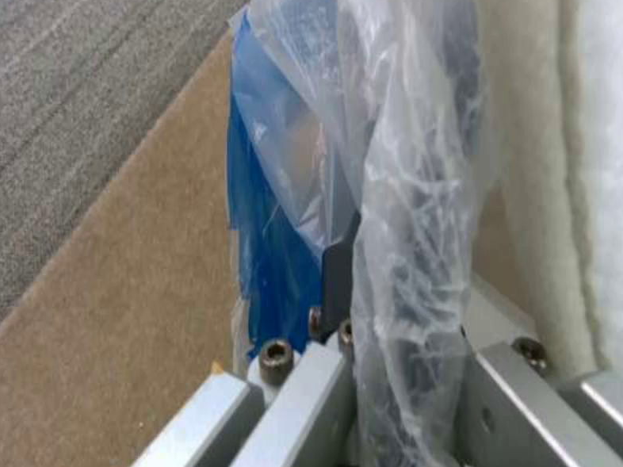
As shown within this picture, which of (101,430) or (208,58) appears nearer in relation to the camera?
(101,430)

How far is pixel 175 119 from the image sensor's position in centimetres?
57.3

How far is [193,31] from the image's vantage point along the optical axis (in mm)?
671

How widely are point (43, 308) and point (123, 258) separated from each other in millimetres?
93

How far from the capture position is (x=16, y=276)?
0.480m

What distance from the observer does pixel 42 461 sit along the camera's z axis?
41.4 cm

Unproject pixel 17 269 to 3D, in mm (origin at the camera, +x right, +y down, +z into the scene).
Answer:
(-352, 32, 483)

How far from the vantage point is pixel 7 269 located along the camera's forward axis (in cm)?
48.1

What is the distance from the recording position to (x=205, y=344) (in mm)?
474

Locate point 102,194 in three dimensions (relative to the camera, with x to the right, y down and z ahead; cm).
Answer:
(-27.4, -3.8, 52.6)

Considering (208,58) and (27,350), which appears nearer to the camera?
(27,350)

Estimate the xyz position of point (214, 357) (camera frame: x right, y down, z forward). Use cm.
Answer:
(-11.5, 11.1, 47.0)

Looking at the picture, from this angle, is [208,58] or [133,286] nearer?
[133,286]

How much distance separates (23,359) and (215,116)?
1.072 ft

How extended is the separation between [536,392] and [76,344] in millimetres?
500

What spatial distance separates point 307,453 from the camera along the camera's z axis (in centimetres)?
7.3

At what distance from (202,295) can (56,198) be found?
8.57 inches

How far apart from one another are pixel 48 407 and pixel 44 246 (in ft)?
0.500

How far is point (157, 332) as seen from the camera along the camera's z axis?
0.471 metres

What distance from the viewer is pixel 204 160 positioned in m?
0.557

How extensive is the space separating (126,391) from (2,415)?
4.68 inches
